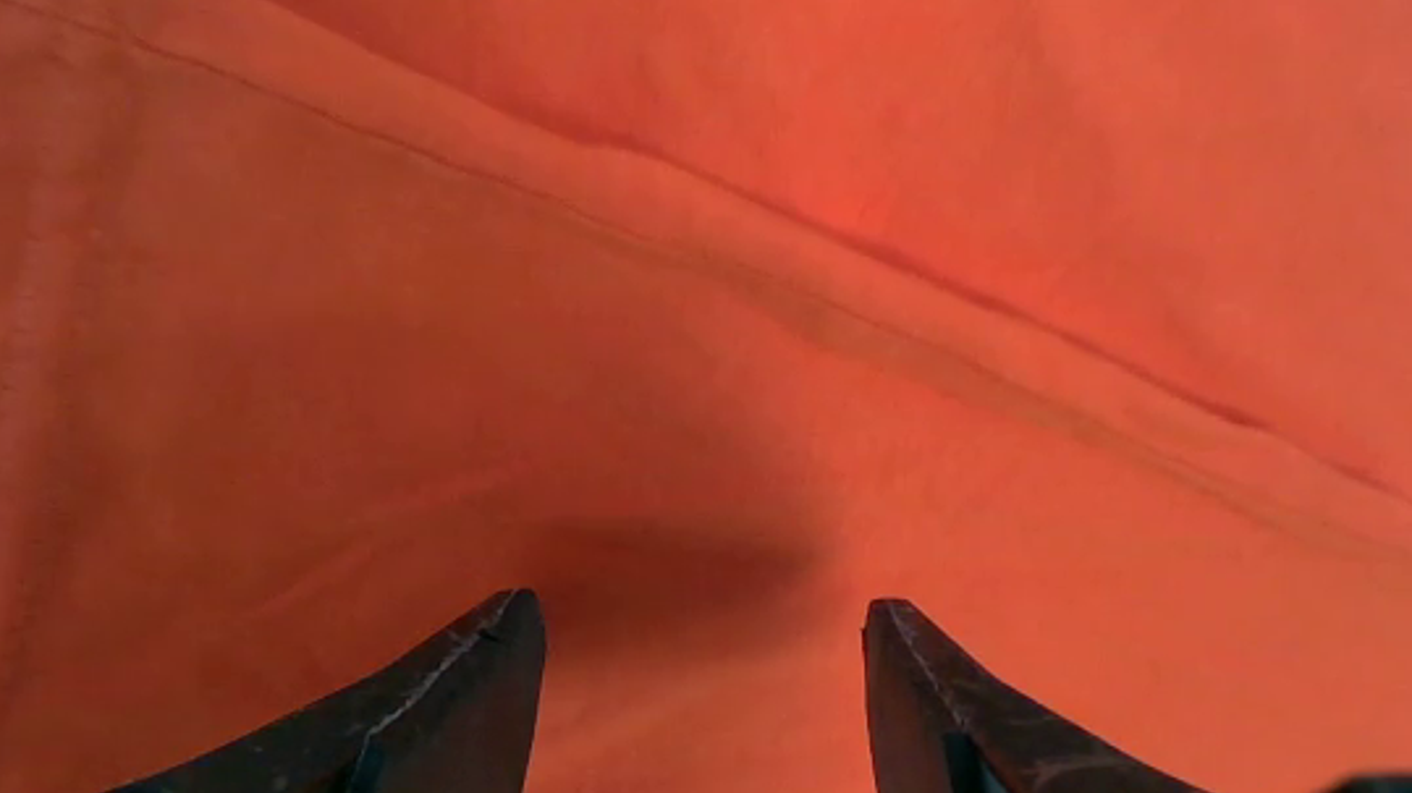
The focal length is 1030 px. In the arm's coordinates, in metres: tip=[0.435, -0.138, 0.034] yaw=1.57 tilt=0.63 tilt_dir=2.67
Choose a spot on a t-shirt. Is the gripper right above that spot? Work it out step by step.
T-shirt: pixel (755, 205)
Going straight down, the gripper lands at: (670, 578)
Offset right in the image: about 0.013 m
Offset up in the image: about 0.057 m
Image right, in the arm's axes = (cos(yaw), sin(yaw)) = (cos(1.57), sin(1.57)) = (0.001, 1.000)
Image up, in the arm's axes = (-sin(yaw), cos(yaw)) = (-1.000, 0.001)
Move = offset right * image right + offset up * image up = 0.013 * (0.001, 1.000) + 0.057 * (-1.000, 0.001) = (-0.057, 0.013) m
Goal = tip + move = (0.435, -0.138) + (-0.057, 0.013) = (0.378, -0.125) m
Length of the move = sqrt((-0.057)^2 + 0.013^2) = 0.058 m
Lined up (within 0.02 m)? 0.058 >= 0.02, so no
